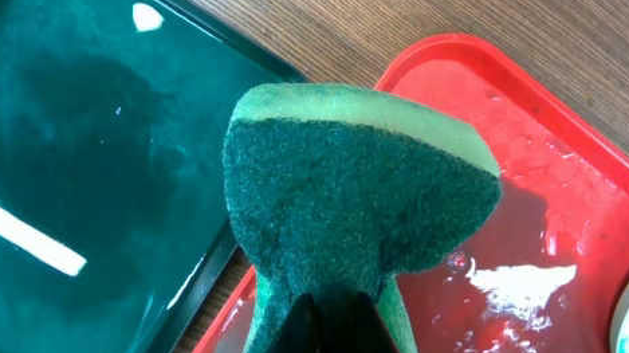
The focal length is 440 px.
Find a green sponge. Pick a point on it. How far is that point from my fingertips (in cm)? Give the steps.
Where the fingertips would meet: pixel (332, 316), depth ≈ 9.5 cm
Green sponge: pixel (364, 188), depth ≈ 9.4 cm
Ahead = object depth - fingertip depth = 9.4 - 9.5 = -0.1 cm
Right of the fingertips ≈ 0.7 cm
Down from the fingertips ≈ -2.8 cm
Straight-line distance = √(ahead² + right² + down²) = √((-0.1)² + 0.7² + (-2.8)²) = 2.9 cm
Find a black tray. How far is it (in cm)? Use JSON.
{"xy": [20, 146], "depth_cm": 24.2}
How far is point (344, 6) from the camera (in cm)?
25.5
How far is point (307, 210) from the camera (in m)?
0.094
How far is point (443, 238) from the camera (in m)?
0.102
